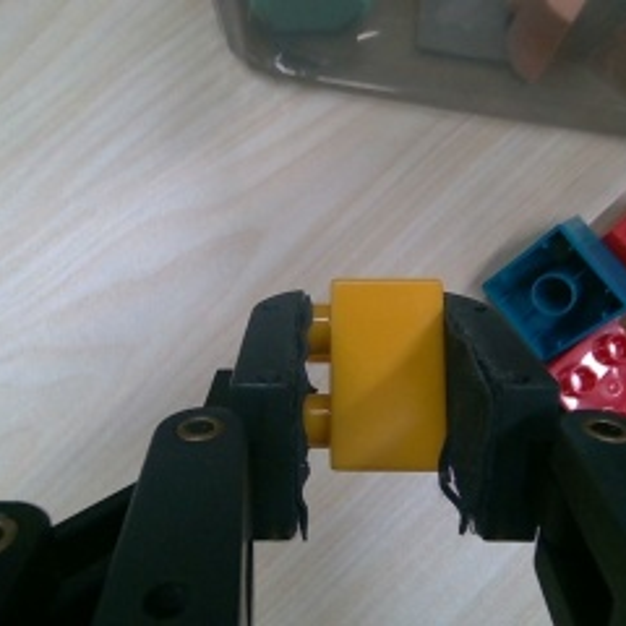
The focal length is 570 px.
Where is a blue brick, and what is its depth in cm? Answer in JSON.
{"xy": [564, 290], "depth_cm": 17.8}
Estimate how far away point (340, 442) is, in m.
0.093
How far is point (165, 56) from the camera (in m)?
0.210
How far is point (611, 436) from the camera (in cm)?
7.2
